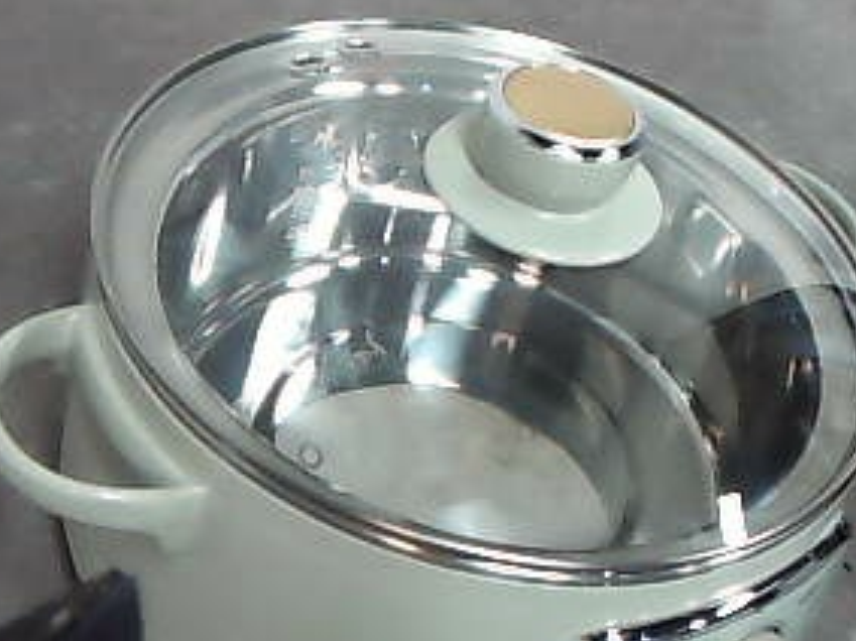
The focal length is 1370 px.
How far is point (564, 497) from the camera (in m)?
0.517
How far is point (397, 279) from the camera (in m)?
0.514
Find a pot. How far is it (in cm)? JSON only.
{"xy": [476, 373], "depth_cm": 53.9}
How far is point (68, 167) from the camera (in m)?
0.595
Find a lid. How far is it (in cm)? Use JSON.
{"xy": [552, 376], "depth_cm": 53.1}
